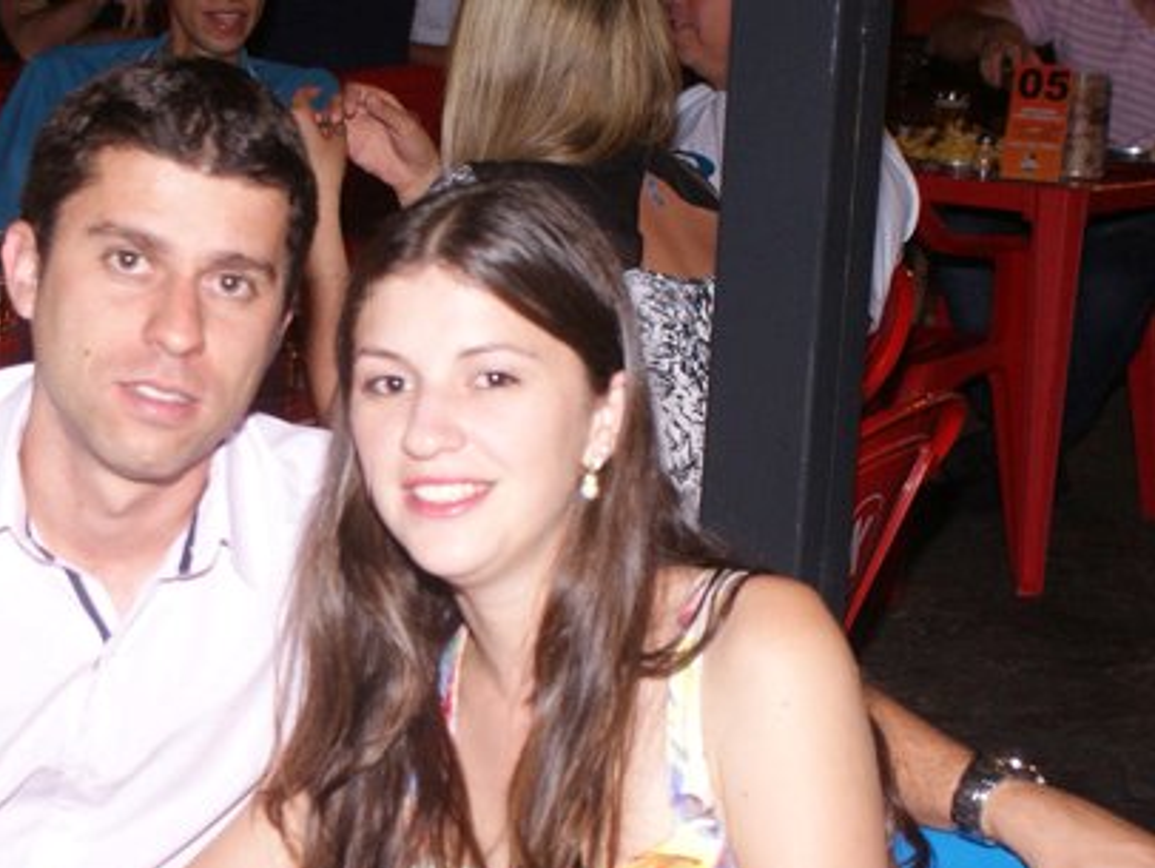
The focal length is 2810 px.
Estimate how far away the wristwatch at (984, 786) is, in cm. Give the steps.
Endpoints: (1025, 758), (954, 832)
True size ≈ 5.7 cm
Apparent size = sqrt((1025 - 954)^2 + (832 - 758)^2) = 103 px
Distance from the camera = focal length * true size / apparent size = 2810 * 5.7 / 103 = 155.5 cm
